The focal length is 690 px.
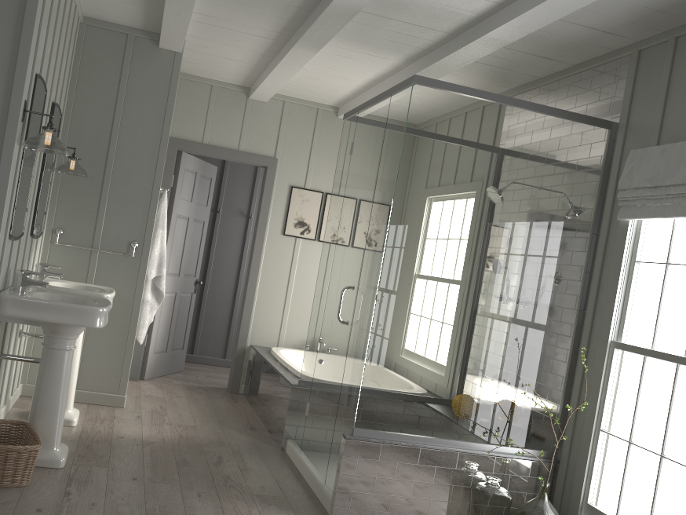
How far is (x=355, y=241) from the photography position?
413cm

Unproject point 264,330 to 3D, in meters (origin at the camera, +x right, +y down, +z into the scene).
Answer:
(-0.73, 0.68, 6.40)

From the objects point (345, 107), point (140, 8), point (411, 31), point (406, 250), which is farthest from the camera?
point (345, 107)

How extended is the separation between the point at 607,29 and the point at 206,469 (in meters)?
3.30

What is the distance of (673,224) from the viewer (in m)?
3.52

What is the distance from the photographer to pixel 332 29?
411cm

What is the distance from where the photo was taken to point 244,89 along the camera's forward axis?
20.5 feet

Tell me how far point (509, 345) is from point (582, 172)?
104 cm

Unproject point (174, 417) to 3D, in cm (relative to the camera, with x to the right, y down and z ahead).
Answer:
(-125, 119, 507)

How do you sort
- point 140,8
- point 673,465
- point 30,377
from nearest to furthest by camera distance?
point 673,465
point 140,8
point 30,377

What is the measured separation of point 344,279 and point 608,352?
1.49 metres

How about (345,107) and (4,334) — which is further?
(345,107)

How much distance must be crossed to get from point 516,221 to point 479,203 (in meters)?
0.24

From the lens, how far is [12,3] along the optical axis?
124 inches

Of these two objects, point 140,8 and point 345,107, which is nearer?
point 140,8

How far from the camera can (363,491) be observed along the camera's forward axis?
11.9 ft

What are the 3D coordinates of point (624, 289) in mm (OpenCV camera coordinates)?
(1450, 166, 3741)

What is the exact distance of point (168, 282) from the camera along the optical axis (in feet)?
20.6

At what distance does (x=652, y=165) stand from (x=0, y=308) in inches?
131

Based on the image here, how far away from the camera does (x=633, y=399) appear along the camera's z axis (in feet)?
11.6

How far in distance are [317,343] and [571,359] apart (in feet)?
5.02

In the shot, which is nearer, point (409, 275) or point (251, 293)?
point (409, 275)

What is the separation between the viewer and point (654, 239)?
3631 millimetres
